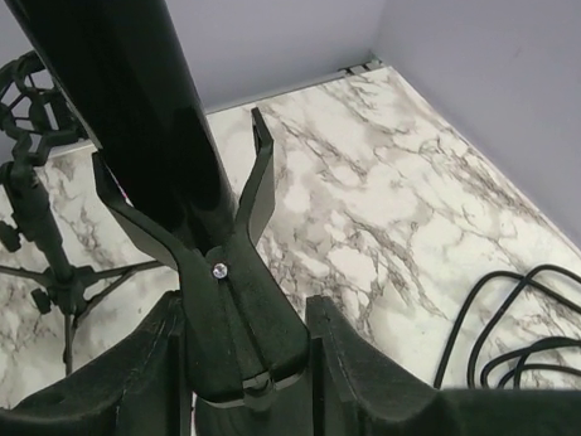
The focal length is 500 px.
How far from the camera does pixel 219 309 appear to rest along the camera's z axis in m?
0.117

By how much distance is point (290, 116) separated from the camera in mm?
644

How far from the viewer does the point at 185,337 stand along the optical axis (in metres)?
0.112

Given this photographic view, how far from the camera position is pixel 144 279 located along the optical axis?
473 mm

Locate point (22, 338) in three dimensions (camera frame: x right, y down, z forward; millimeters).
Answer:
(-236, 106, 420)

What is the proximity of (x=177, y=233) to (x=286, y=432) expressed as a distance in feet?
0.952

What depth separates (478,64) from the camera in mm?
628

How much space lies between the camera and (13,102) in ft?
1.073

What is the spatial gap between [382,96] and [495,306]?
33.1 cm

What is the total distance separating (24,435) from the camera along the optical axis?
42 mm

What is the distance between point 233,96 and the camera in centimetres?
69.2

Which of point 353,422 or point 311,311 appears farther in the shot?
point 311,311

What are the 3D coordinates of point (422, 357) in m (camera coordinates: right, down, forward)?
(0.125, 0.132, 0.466)

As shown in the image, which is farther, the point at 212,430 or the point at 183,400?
the point at 212,430

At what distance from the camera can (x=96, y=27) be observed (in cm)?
10.7

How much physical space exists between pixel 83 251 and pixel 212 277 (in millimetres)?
403

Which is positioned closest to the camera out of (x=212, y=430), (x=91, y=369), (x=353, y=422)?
(x=353, y=422)

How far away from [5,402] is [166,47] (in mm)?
384

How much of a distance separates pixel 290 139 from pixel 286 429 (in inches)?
13.79

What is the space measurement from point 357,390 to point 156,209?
96 millimetres

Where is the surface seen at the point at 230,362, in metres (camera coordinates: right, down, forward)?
(-0.014, 0.033, 0.110)

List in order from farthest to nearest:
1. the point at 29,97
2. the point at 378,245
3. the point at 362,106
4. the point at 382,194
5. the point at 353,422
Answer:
the point at 362,106, the point at 382,194, the point at 378,245, the point at 29,97, the point at 353,422

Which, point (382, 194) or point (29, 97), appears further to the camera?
point (382, 194)
